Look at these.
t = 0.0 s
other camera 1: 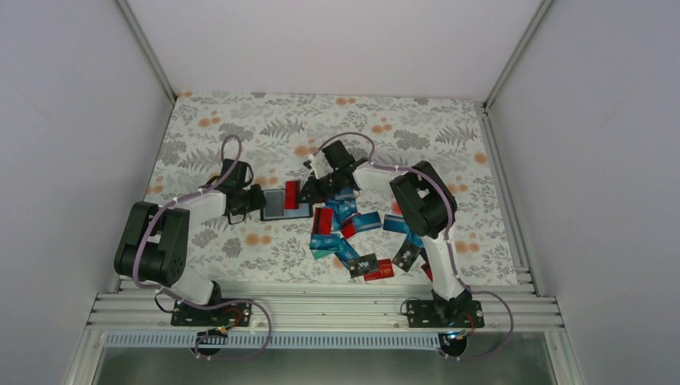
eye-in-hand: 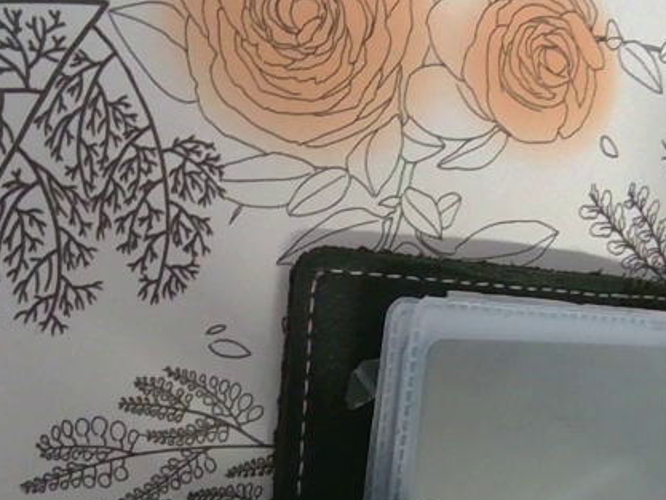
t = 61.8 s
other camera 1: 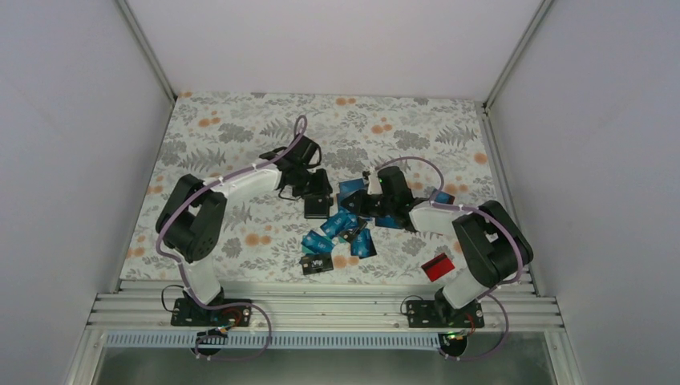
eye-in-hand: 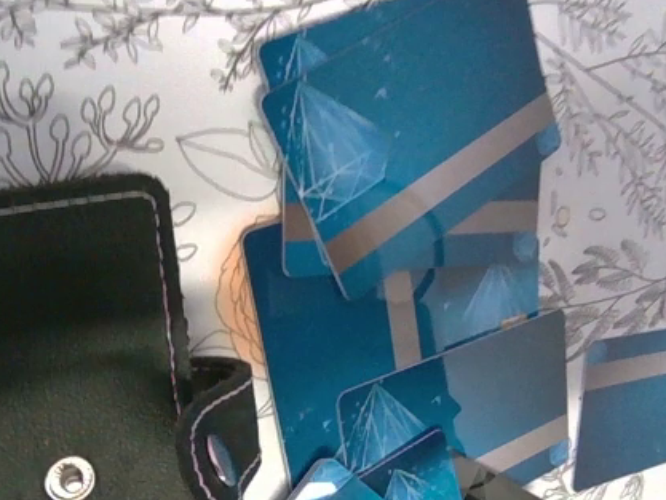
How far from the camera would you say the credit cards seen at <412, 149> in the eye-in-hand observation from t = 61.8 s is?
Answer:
Depth: 17.7 cm.
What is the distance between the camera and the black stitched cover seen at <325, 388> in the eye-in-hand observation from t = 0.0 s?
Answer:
About 10.1 cm from the camera.
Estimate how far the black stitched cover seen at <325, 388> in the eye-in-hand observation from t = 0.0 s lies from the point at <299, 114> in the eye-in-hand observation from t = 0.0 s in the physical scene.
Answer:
Roughly 4.0 cm.
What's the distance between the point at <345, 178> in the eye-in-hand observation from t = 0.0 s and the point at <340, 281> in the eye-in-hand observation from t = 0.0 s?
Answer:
The distance is about 1.6 cm.
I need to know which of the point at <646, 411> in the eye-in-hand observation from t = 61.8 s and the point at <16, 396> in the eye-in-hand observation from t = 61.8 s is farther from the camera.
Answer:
Farther: the point at <646, 411> in the eye-in-hand observation from t = 61.8 s
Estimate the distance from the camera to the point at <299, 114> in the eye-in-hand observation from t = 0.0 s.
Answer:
About 10.2 cm from the camera.
